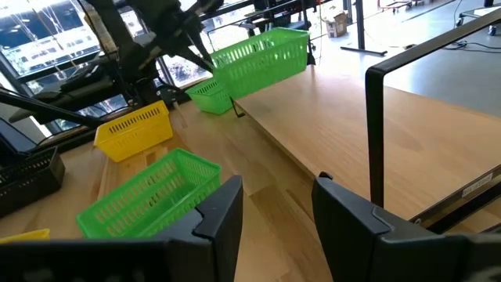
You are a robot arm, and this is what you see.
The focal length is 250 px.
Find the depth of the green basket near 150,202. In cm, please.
Estimated at 35.3cm.
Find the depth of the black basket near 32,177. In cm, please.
Estimated at 47.7cm.
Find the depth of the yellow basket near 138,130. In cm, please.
Estimated at 50.7cm.
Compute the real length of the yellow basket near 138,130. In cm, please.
14.1cm or so.
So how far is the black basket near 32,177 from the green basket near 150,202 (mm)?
About 304mm apart.
